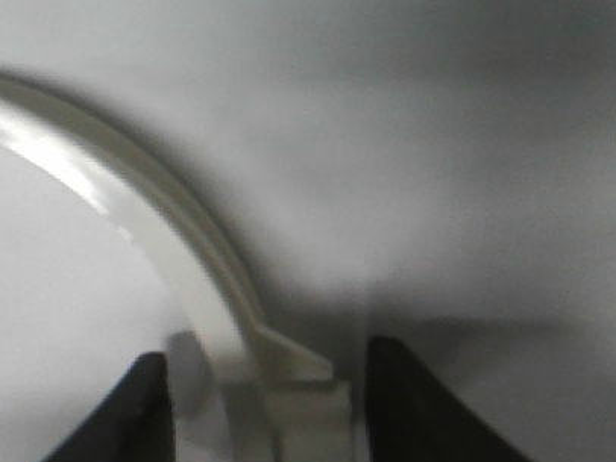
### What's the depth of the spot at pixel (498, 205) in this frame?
The camera is 4.7 inches from the spot at pixel (498, 205).

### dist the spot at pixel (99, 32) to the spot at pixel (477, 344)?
That's roughly 3.1 inches.

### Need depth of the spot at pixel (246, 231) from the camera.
Roughly 4.8 inches.

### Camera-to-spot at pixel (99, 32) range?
Around 4.5 inches.

